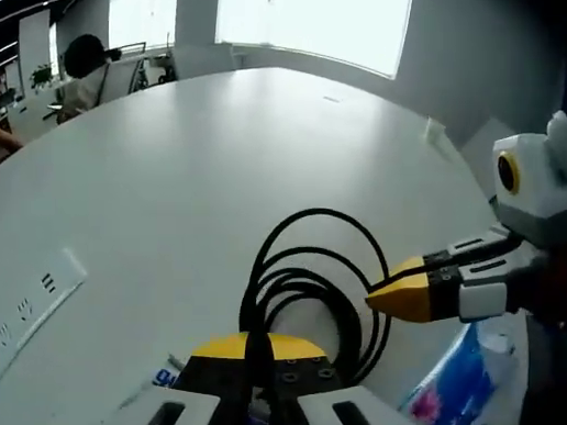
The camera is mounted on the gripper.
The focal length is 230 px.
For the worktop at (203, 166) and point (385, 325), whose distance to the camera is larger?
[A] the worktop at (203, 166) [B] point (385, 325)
A
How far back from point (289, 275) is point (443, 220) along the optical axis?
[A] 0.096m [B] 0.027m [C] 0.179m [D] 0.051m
A
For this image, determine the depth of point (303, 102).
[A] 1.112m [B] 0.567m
B
